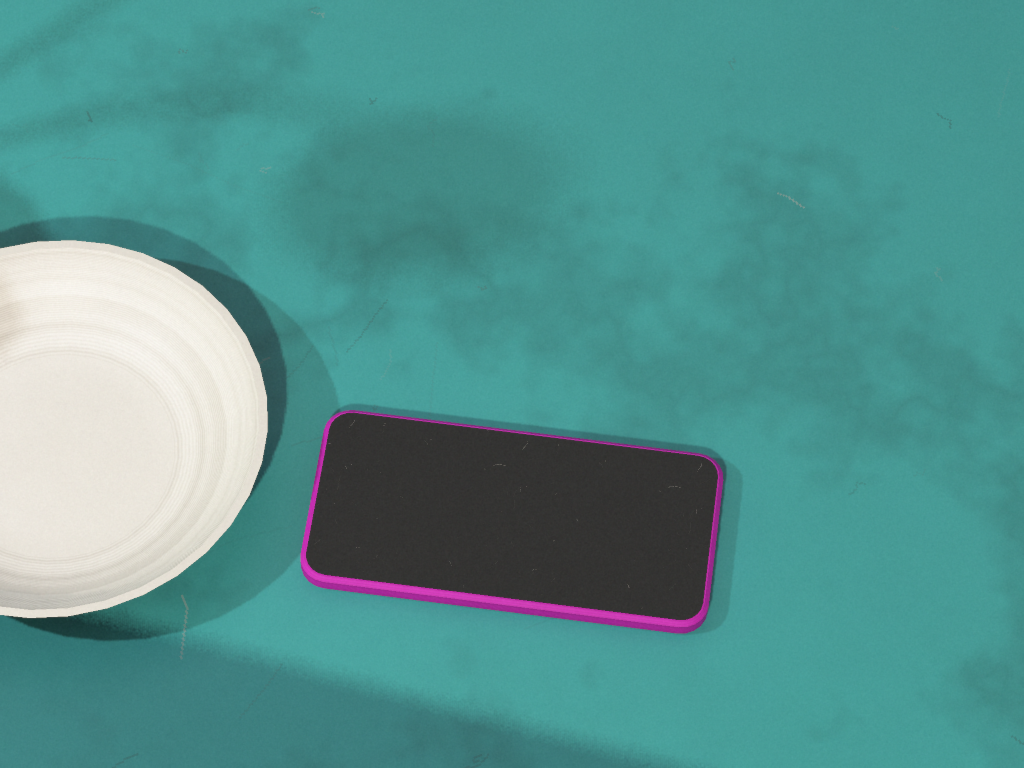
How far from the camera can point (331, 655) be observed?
1.119 m

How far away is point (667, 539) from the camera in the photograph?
44.64 inches

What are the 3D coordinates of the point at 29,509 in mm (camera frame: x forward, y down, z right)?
(1141, 44, -169)

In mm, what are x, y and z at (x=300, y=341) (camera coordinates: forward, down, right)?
(1181, -15, -77)

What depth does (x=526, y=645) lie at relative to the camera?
3.681 ft

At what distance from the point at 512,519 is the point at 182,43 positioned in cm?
24.3

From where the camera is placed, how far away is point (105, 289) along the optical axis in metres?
1.172

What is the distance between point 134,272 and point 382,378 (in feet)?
0.317

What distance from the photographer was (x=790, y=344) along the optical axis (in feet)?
3.883

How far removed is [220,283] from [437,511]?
0.416ft

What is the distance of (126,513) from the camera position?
1141 mm

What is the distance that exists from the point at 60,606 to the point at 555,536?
0.565 feet

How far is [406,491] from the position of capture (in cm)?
114.2

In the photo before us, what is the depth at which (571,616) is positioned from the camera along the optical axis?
3.684 feet

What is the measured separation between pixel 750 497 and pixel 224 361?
19.2cm

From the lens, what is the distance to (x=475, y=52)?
1.246m

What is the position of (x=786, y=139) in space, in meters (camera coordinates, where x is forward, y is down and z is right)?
(1.228, -0.092, 0.103)

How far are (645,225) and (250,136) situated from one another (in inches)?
6.00
